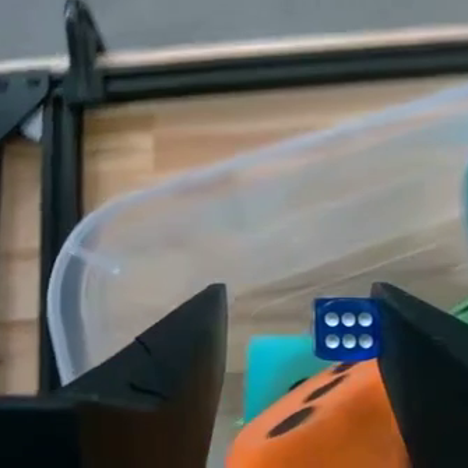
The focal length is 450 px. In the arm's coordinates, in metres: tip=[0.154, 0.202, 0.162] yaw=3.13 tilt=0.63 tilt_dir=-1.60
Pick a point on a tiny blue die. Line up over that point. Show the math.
Tiny blue die: pixel (348, 330)
Going straight down, the gripper lands at: (274, 330)
Error right in the image ≈ 0.009 m
Error up in the image ≈ -0.007 m
Image right, in the arm's axes = (cos(yaw), sin(yaw)) = (cos(3.13), sin(3.13)) = (-1.000, 0.012)
Image up, in the arm's axes = (-sin(yaw), cos(yaw)) = (-0.012, -1.000)
Move = error right × image right + error up × image up = 0.009 × (-1.000, 0.012) + (-0.007) × (-0.012, -1.000) = (-0.009, 0.007) m
Target = tip + move = (0.154, 0.202) + (-0.009, 0.007) = (0.145, 0.209) m
Length of the move = √((-0.009)² + 0.007²) = 0.011 m
Lined up to begin with (within 0.02 m)? 0.011 < 0.02, so yes
